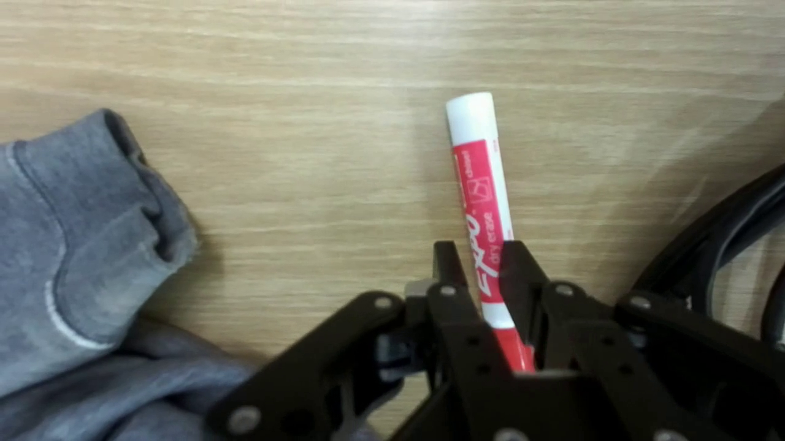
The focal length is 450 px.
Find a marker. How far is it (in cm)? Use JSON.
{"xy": [470, 108], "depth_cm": 17.3}
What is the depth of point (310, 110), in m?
0.187
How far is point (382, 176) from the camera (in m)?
0.188
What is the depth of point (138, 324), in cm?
19.2
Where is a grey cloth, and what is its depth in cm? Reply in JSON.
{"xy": [113, 377], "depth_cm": 17.1}
